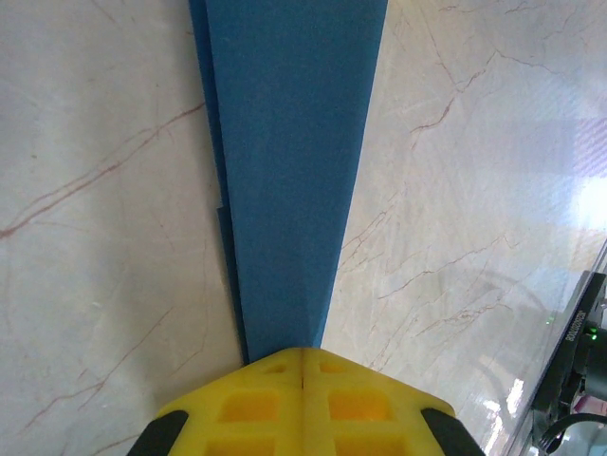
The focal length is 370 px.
Operator: Find the depth of the paper at [289, 171]. No need to be exact. Say it as you would aloud.
Robot: eight centimetres
Operator: depth from camera for the point at [470, 270]
No need to be exact. Say it as you would aloud.
Robot: sixteen centimetres
Operator: Please tell me the depth of the point at [579, 59] as seen from the camera. No need to be exact. Say it as you would aloud.
Robot: twenty-three centimetres
Operator: the depth at the point at [212, 217]? No need to be exact. Say it as you would aloud.
Robot: seven centimetres
Operator: How much extra distance from the camera does the point at [541, 126] have compared with the point at [370, 236]? No need to be exact. Say it as you would aloud.
Robot: nine centimetres
Operator: From the camera's point of view, is the point at [439, 199] or the point at [215, 332] farther away?
Robot: the point at [439, 199]
